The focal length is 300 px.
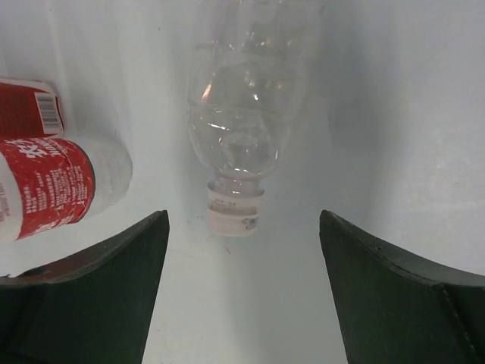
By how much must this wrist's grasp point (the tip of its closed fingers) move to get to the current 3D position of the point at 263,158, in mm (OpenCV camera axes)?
(11, -31, 13)

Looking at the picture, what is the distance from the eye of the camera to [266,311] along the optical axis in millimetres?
213

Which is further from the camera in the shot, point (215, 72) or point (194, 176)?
point (194, 176)

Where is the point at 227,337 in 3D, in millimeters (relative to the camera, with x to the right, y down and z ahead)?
(-14, 121, 233)

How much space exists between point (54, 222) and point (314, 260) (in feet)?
0.55

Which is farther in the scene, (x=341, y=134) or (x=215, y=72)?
(x=215, y=72)

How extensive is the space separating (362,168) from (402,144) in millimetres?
24

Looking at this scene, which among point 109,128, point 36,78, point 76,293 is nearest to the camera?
point 76,293

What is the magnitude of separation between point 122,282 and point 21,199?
0.356ft

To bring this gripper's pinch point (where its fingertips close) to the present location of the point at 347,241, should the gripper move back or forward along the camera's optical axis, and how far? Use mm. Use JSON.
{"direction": "back", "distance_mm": 43}

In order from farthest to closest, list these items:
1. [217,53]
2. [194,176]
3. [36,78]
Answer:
1. [36,78]
2. [194,176]
3. [217,53]

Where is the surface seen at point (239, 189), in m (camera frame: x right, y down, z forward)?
(-0.004, 0.003, 0.157)

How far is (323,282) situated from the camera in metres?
0.19

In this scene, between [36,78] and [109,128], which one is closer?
[109,128]

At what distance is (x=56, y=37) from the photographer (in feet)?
0.81

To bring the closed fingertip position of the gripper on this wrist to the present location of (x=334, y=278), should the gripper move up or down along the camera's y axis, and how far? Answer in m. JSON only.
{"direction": "down", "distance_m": 0.023}

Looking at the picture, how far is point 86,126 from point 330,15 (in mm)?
210

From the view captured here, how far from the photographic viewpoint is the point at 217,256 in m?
0.22

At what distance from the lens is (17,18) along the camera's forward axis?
0.26m

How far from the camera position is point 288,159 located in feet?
0.61

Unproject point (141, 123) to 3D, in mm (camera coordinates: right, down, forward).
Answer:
(-80, -47, 228)

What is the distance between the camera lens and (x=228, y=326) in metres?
0.23

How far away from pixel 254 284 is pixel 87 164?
14.3 centimetres

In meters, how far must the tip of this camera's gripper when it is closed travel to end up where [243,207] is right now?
0.009

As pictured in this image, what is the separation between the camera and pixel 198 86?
20.2cm

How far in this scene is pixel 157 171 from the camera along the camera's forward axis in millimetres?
230

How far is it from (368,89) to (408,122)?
0.03 meters
